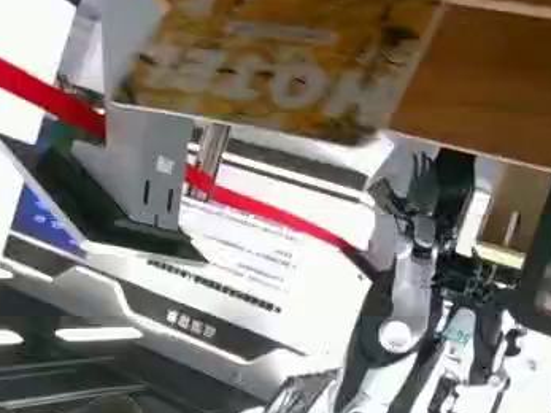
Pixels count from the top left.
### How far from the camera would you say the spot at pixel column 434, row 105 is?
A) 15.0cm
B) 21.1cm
A) 15.0cm

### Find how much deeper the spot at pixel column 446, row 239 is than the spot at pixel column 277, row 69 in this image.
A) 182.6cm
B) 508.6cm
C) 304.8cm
A) 182.6cm

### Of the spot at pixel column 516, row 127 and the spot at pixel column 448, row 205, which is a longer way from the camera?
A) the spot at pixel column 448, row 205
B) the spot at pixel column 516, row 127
A) the spot at pixel column 448, row 205

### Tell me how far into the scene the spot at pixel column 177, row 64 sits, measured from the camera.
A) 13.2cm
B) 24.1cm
A) 13.2cm

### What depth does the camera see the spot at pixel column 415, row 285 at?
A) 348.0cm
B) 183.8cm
B) 183.8cm

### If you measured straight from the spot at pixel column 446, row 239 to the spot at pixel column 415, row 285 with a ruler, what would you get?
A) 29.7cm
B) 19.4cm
B) 19.4cm

